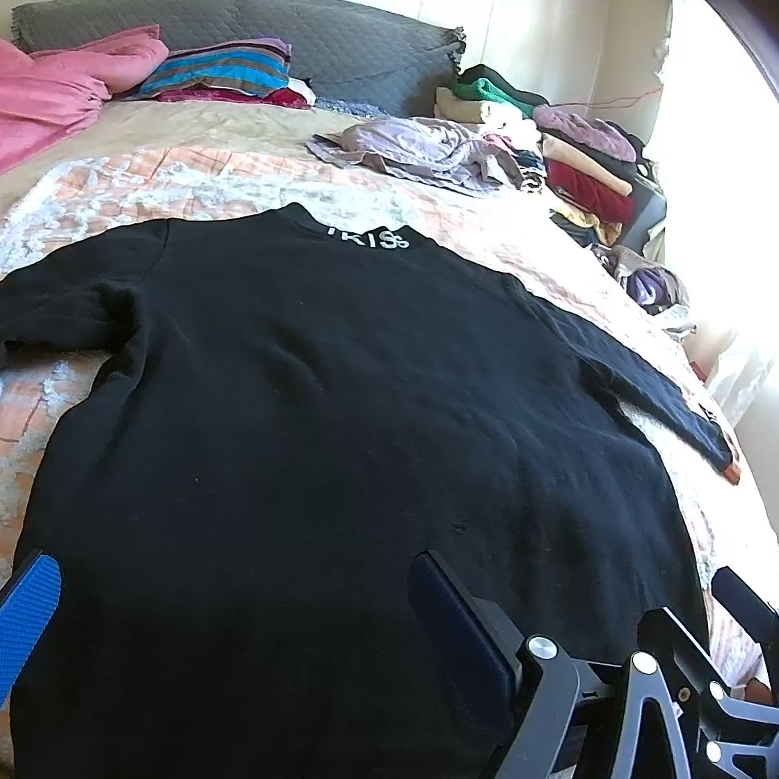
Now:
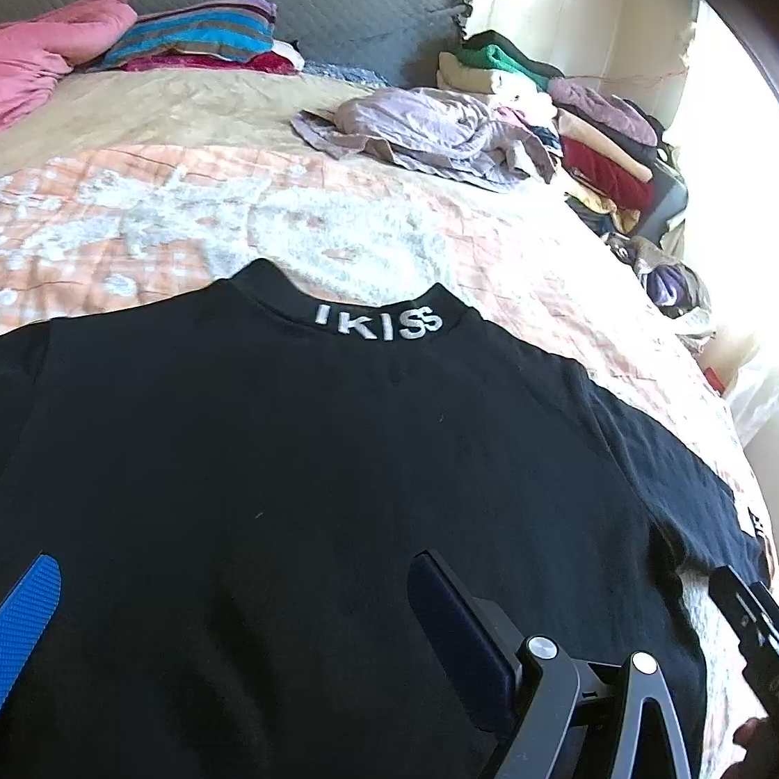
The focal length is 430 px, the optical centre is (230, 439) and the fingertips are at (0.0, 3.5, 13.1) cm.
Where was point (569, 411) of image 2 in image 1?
[505, 298]
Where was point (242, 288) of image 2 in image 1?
[283, 215]
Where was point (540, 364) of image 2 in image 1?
[482, 274]
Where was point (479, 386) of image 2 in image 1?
[433, 274]
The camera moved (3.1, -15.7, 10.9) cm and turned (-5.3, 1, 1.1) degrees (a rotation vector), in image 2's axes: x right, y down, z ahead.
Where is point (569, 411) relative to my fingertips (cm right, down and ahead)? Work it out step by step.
In image 1: (505, 298)
Lens distortion: too large to triangulate
Depth ≈ 21.0 cm
Right of the camera ≈ 21.6 cm
Down from the camera ≈ -1.8 cm
From the fingertips = (right, down, depth) − fingertips = (21.6, -1.8, 21.0) − (0.0, 3.5, 13.1) = (21.6, -5.3, 7.9) cm
Would closing now pinch that exact spot? no
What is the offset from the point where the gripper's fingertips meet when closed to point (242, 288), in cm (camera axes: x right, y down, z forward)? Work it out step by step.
In image 1: (283, 215)
Lens distortion: too large to triangulate
Depth ≈ 23.0 cm
Right of the camera ≈ 0.7 cm
Down from the camera ≈ -8.5 cm
From the fingertips = (right, down, depth) − fingertips = (0.7, -8.5, 23.0) − (0.0, 3.5, 13.1) = (0.7, -12.0, 9.9) cm
Would closing now pinch that exact spot? no
